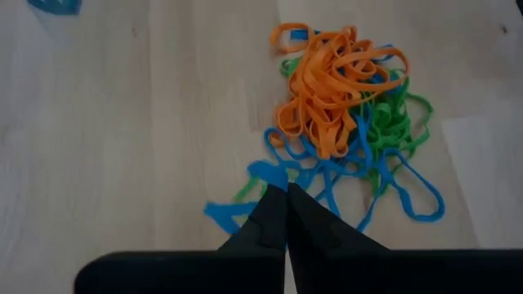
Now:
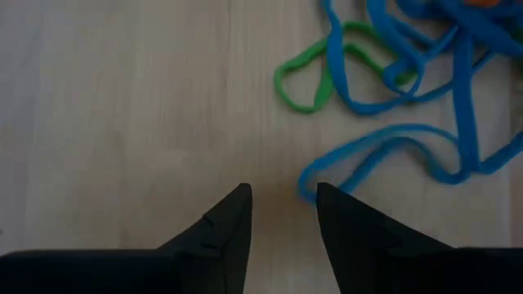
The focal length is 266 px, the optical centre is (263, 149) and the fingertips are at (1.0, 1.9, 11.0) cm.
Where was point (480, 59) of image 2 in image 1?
[335, 177]
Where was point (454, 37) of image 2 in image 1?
[321, 165]
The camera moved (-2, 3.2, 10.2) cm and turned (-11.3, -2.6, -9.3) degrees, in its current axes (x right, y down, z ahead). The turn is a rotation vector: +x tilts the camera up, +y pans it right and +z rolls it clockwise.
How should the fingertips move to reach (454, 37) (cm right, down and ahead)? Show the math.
Match in image 1: (321, 165)
Lens distortion: small
Corrected for the turn = (321, 165) rotated by (11.3, 2.6, 9.3) degrees = (335, 123)
Shift in x = 335 - 454 = -119 px
Pixels from centre = 335 - 263 = 72 px
Depth = (focal length × move right - pixels from centre × move ahead) / shift = (266 × (-2) - 72 × 10.2) / (-119) = (-532 - 734.4) / (-119) = -1266.4 / (-119) = 10.6 cm
Right of the camera = (x - centre x) × depth / focal length = (454 - 263) × 10.6 / 266 = 7.6 cm
Down from the camera = (y - centre y) × depth / focal length = (37 - 149) × 10.6 / 266 = -4.5 cm
Offset = (right, down, depth) - fingertips = (7.6, -4.5, 10.6) - (1.0, 1.9, 11.0) = (6.6, -6.4, -0.4) cm
Would the fingertips close on that exact spot? no
